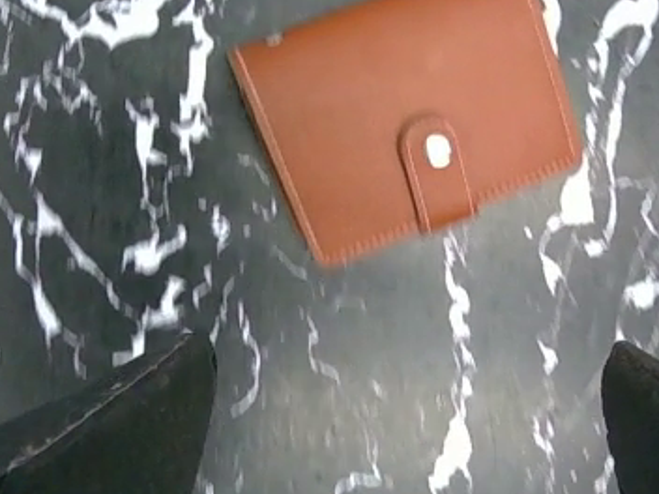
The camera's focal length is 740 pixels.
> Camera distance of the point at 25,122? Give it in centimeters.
25.4 cm or so.
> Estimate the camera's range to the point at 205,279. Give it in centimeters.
Looks like 26.6 cm.
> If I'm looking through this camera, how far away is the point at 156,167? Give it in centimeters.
About 25.9 cm.
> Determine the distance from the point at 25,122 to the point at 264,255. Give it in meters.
Around 0.089 m.
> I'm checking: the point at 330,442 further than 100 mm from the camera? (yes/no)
yes
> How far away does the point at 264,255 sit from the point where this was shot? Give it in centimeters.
Somewhere near 26.7 cm.
